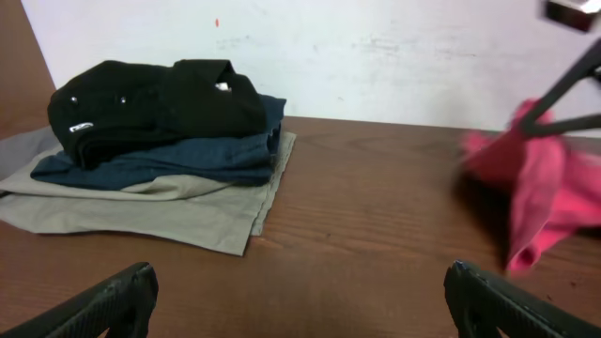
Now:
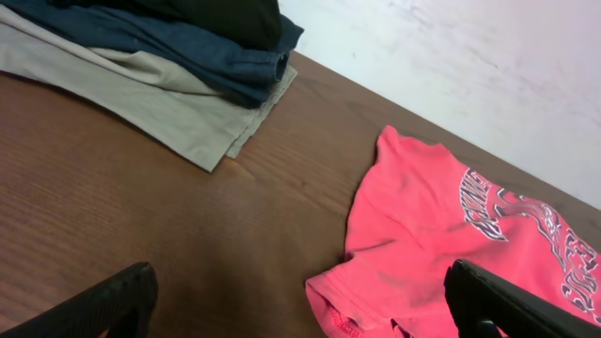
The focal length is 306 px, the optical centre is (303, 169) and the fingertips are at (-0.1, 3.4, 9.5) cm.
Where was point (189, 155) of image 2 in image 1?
[219, 247]
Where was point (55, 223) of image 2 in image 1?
out of view
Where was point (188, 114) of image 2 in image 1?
[209, 212]
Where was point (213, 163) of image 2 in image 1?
[242, 246]
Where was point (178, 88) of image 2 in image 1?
[196, 193]
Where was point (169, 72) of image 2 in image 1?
[184, 184]
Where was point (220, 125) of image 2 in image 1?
[238, 211]
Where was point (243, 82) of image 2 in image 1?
[245, 167]
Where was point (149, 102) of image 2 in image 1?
[176, 215]
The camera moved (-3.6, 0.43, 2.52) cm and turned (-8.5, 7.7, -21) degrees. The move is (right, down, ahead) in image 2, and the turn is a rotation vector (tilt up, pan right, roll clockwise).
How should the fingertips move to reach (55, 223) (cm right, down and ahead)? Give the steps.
Same point in image 1: out of view, so can't triangulate
Estimated depth ~ 19.2 cm
Right of the camera ~ -15.8 cm
Down from the camera ~ 3.5 cm
Offset = (right, down, depth) - fingertips = (-15.8, 3.5, 19.2) - (-0.1, 3.4, 9.5) = (-15.7, 0.1, 9.7) cm
Between the fingers? no
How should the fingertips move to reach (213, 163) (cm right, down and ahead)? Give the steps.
Same point in image 1: (242, 246)
Lens distortion: small
Without the rotation = (242, 246) rotated by (8.5, -7.7, 21) degrees = (184, 167)
Parallax in x = 184 - 213 = -29 px
Pixels from centre = 184 - 303 = -119 px
Depth = (focal length * move right - pixels from centre * move ahead) / parallax = (306 * (-3.6) - (-119) * 2.52) / (-29) = (-1101.6 - (-299.88)) / (-29) = -801.72 / (-29) = 27.6 cm
Right of the camera = (x - centre x) * depth / focal length = (213 - 303) * 27.6 / 306 = -8.1 cm
Down from the camera = (y - centre y) * depth / focal length = (163 - 169) * 27.6 / 306 = -0.5 cm
Offset = (right, down, depth) - fingertips = (-8.1, -0.5, 27.6) - (-0.1, 3.4, 9.5) = (-8.0, -3.9, 18.1) cm
Between the fingers? no
